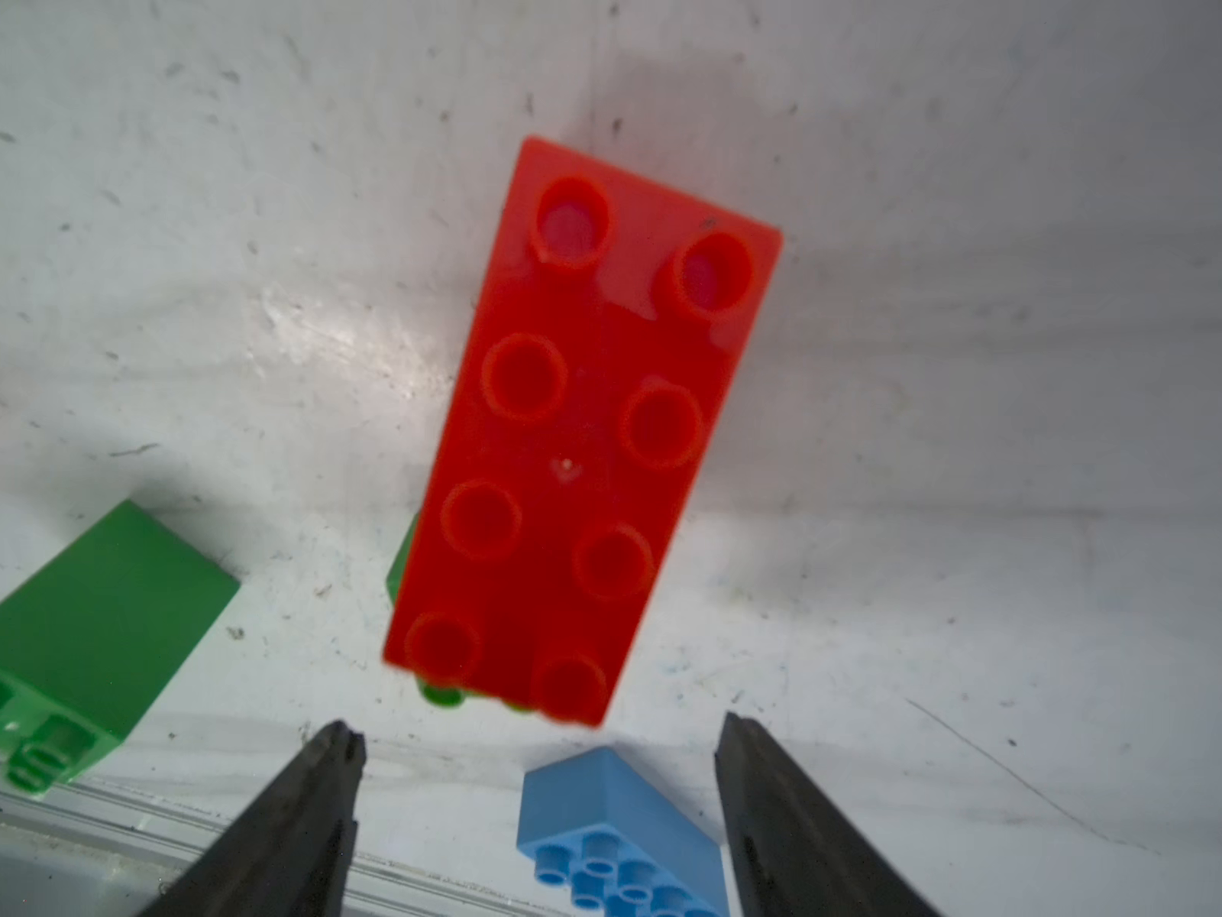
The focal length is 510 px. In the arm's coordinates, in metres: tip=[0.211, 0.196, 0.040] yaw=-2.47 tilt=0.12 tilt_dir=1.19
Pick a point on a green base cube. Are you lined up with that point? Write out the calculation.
Green base cube: at (51, 676)
Going straight down, the gripper lands at: (557, 623)
Gap right in the image ≈ -0.088 m
Gap up in the image ≈ 0.014 m (measured in the arm's xy plane; from this camera angle, the point appears below the landing spot)
Image right, in the arm's axes = (cos(yaw), sin(yaw)) = (cos(-2.47), sin(-2.47)) = (-0.783, -0.622)
Image up, in the arm's axes = (-sin(yaw), cos(yaw)) = (0.622, -0.783)
Move = gap right * image right + gap up * image up = -0.088 * (-0.783, -0.622) + 0.014 * (0.622, -0.783) = (0.078, 0.044) m
Target = tip + move = (0.211, 0.196) + (0.078, 0.044) = (0.289, 0.240) m
Distance to move = sqrt(0.078^2 + 0.044^2) = 0.090 m
Lined up (within 0.02 m)? 0.090 >= 0.02, so no
